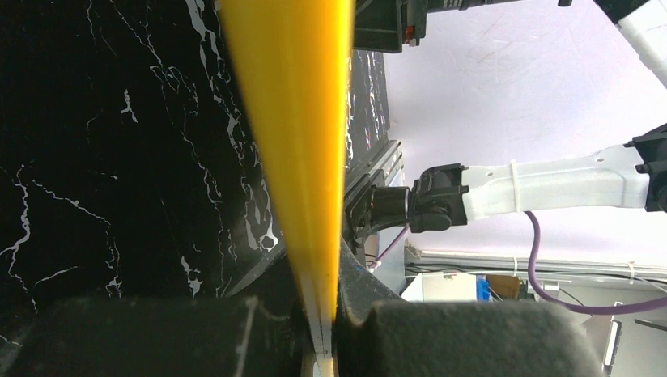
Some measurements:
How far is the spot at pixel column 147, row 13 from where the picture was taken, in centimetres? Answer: 18.4
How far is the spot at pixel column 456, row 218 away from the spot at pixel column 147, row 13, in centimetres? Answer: 42.2
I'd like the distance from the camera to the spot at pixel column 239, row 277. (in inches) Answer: 9.9
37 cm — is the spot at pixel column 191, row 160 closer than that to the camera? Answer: yes
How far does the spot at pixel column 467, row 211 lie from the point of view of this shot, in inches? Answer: 18.6
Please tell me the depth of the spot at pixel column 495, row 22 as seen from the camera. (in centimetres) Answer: 65.9
